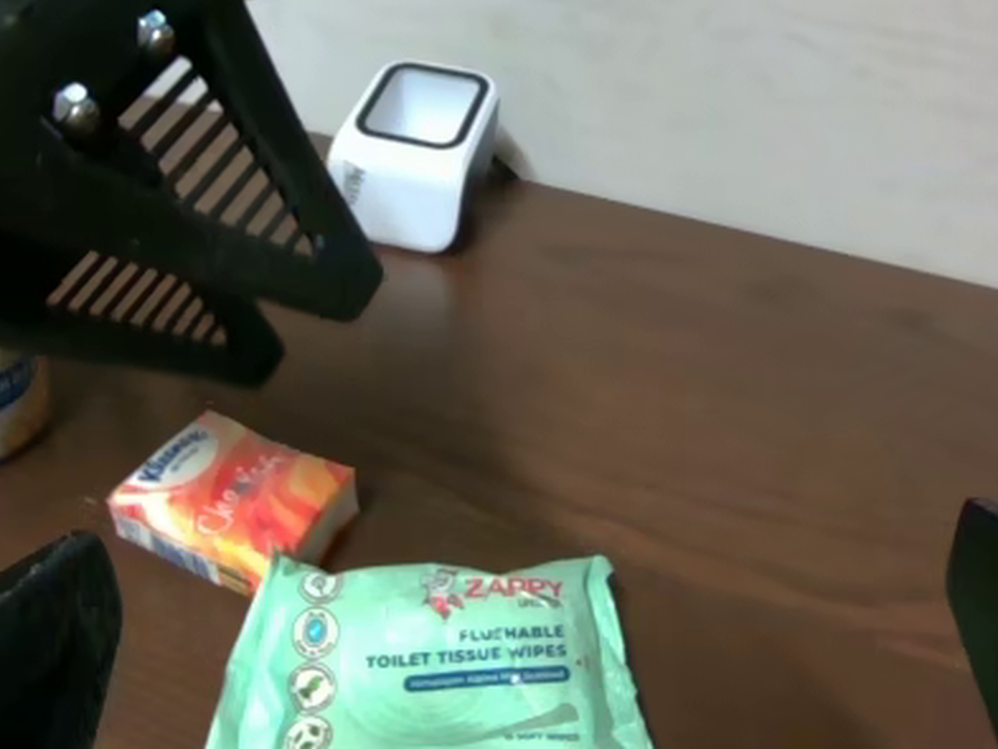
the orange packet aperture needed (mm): 73
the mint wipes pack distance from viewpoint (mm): 241
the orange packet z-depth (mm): 285
